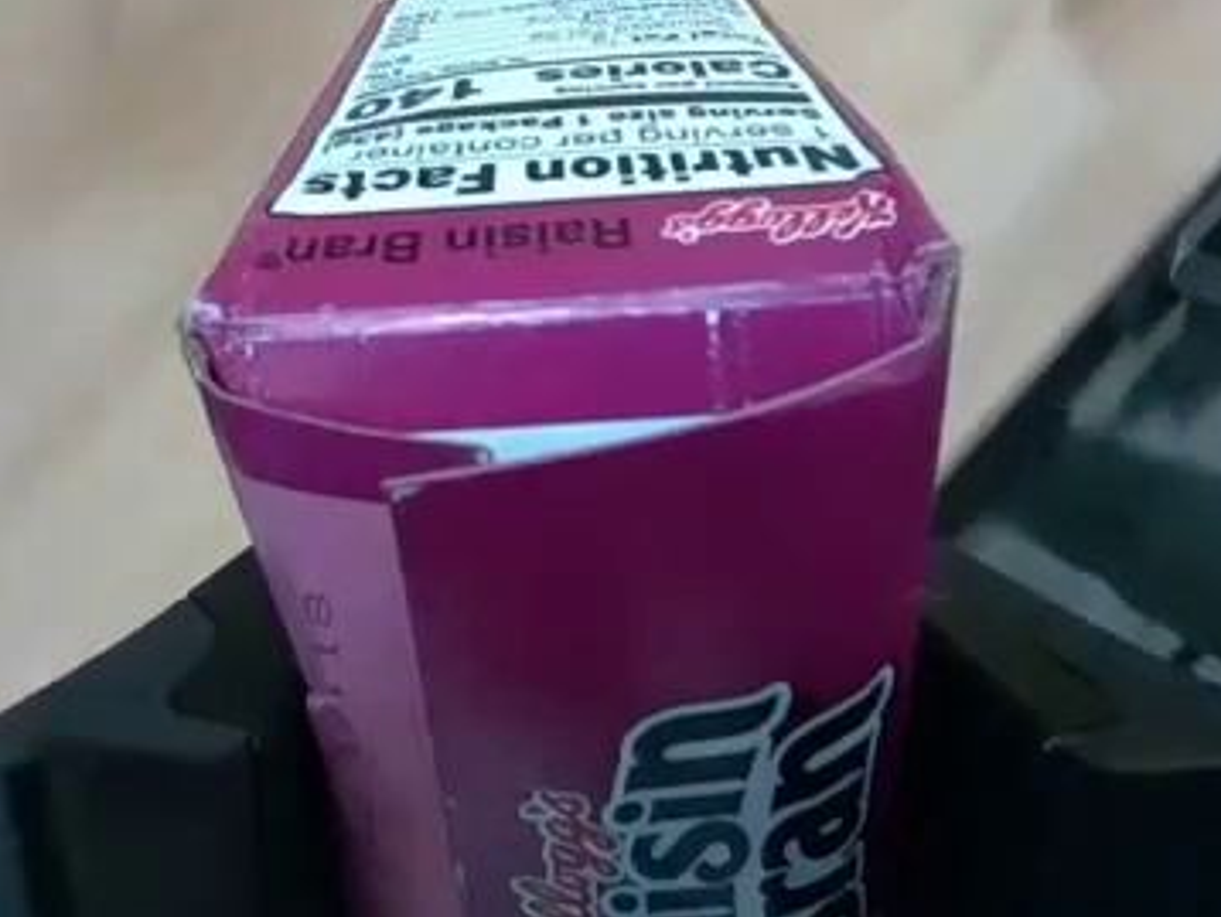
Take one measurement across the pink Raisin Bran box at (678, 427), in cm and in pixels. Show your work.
Physical span: about 3.9 cm
Edges: (213, 427), (939, 427)
Apparent span = 939 - 213 = 726 px
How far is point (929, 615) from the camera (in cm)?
7.3
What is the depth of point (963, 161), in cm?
32.6
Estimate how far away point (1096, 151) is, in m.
0.341
